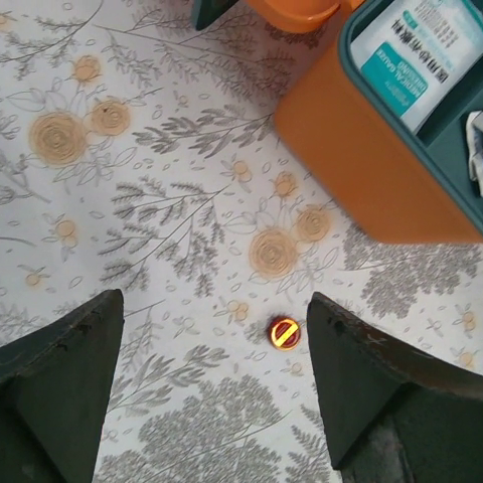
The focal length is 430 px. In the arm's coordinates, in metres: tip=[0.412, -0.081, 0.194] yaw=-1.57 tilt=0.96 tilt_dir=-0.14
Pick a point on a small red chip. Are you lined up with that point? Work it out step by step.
Small red chip: at (283, 332)
Where the gripper would land if lowered straight down: (167, 287)
Error right in the image ≈ 0.090 m
Error up in the image ≈ -0.035 m
Image right, in the arm's axes = (cos(yaw), sin(yaw)) = (cos(-1.57), sin(-1.57)) = (0.001, -1.000)
Image up, in the arm's axes = (-sin(yaw), cos(yaw)) = (1.000, 0.001)
Move = error right × image right + error up × image up = 0.090 × (0.001, -1.000) + (-0.035) × (1.000, 0.001) = (-0.035, -0.090) m
Goal = tip + move = (0.412, -0.081) + (-0.035, -0.090) = (0.377, -0.171) m
Length of the move = √((-0.035)² + (-0.090)²) = 0.097 m
Lined up (within 0.02 m)? 0.097 ≥ 0.02, so no
